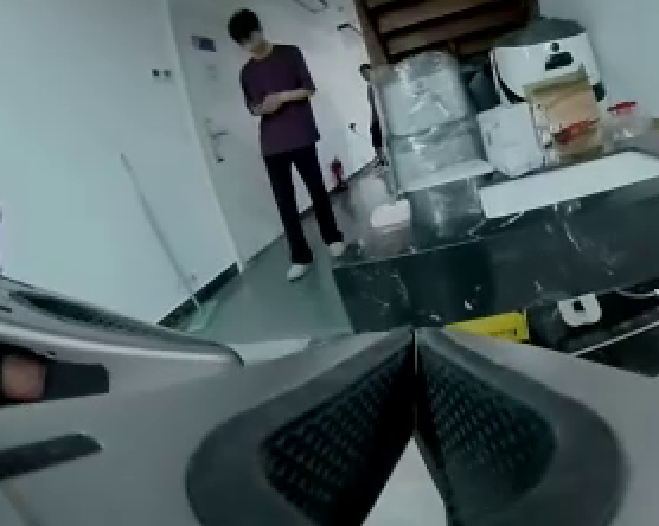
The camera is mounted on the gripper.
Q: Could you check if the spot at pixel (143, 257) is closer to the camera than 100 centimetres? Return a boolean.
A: false
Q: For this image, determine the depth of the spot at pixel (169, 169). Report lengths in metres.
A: 2.305 metres.
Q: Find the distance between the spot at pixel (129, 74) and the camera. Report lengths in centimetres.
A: The depth is 199.4 centimetres.
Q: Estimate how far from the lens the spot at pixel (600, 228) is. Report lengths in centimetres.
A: Approximately 47.6 centimetres.
